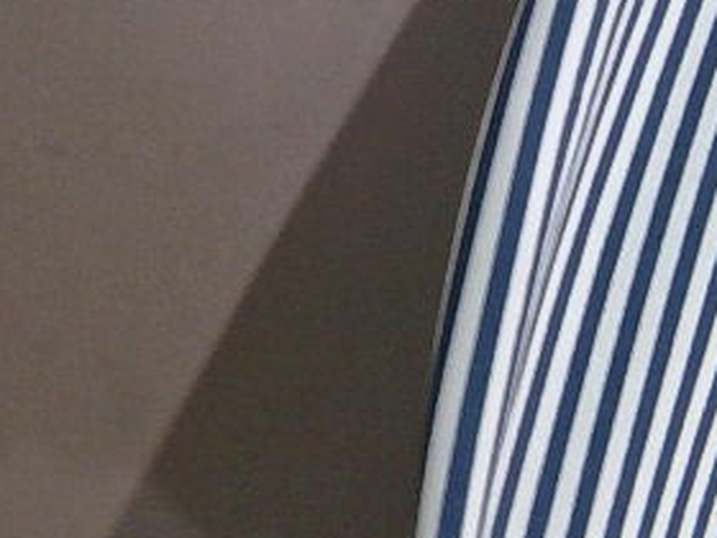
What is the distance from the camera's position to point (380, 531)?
8.30 inches

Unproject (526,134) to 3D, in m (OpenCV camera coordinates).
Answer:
(0.024, -0.019, 0.170)

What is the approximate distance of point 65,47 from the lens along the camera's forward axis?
19.2cm

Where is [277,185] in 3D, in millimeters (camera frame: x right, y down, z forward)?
(-14, -14, 202)

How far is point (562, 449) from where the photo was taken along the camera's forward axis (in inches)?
7.65

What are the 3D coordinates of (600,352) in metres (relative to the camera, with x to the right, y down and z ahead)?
(0.039, 0.013, 0.196)

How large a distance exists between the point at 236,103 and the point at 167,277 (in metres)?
0.031

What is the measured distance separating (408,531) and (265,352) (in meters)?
0.040

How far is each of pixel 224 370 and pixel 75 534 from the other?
0.117 feet

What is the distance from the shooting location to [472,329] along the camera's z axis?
15.7cm

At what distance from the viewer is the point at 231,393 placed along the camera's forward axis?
20.3 centimetres

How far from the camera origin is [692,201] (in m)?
0.201

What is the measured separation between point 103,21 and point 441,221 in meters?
0.067

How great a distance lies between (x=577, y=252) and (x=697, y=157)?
2.8 cm

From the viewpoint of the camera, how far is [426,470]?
153 millimetres

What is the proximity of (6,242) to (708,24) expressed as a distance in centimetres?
12.3

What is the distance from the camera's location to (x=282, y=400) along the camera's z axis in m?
0.205

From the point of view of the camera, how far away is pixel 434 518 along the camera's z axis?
5.95 inches
